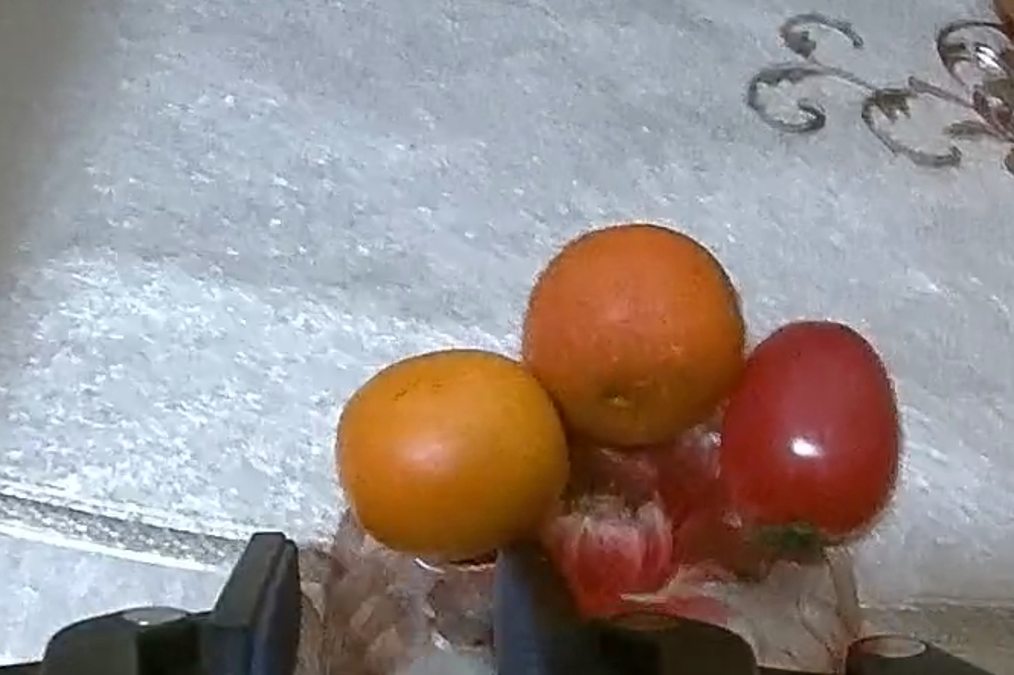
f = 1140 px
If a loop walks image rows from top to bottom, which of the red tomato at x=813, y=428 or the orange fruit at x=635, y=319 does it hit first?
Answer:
The orange fruit.
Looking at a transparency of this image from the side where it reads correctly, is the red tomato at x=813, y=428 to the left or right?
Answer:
Right.
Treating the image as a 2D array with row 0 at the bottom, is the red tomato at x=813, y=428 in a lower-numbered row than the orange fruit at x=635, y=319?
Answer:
Yes.
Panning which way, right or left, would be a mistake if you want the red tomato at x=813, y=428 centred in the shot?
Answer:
Left.
